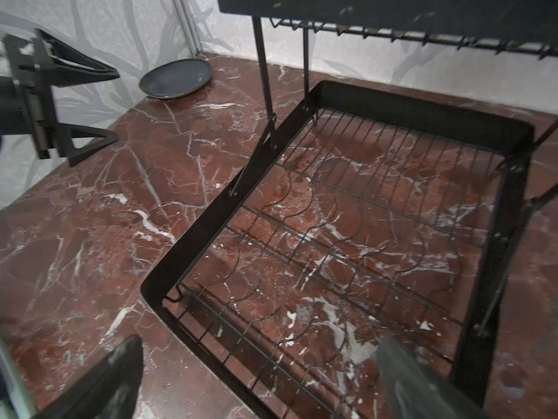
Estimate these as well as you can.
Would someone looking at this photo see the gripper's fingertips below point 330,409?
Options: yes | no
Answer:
no
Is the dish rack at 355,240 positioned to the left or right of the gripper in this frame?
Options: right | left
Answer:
right
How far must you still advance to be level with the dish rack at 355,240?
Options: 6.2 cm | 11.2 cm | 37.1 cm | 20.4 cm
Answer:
20.4 cm
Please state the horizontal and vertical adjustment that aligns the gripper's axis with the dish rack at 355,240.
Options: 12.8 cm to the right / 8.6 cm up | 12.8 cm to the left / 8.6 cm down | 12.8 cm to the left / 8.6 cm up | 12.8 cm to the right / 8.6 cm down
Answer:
12.8 cm to the right / 8.6 cm down
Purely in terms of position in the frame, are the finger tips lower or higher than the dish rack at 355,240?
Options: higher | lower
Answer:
lower
